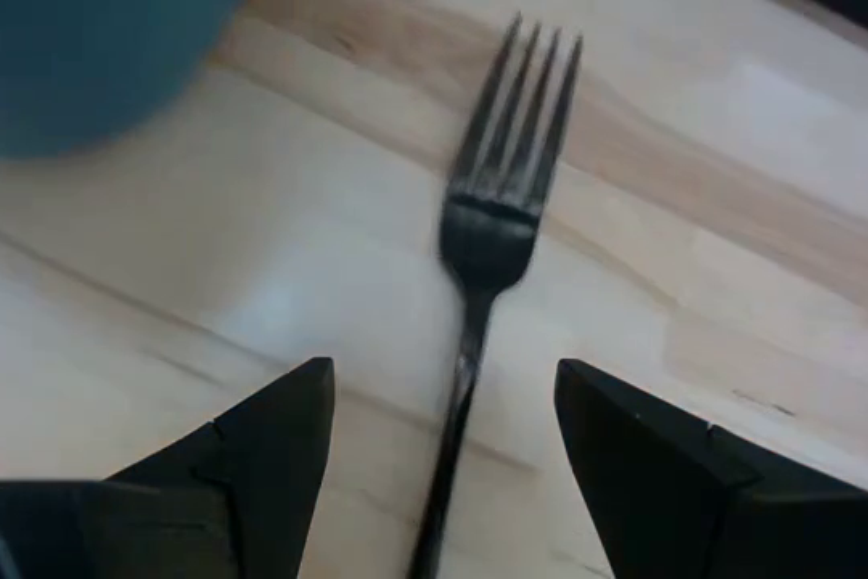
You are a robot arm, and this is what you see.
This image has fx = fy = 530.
(1) How much should the hand move in the plane normal to the approach direction to point right at the dark fork? A rough figure will do.
Solution: Right by 2 cm; up by 3 cm
(2) Advance the TCP 7 cm along its approach direction: would it remain short of the dark fork? Yes or no?
Solution: No
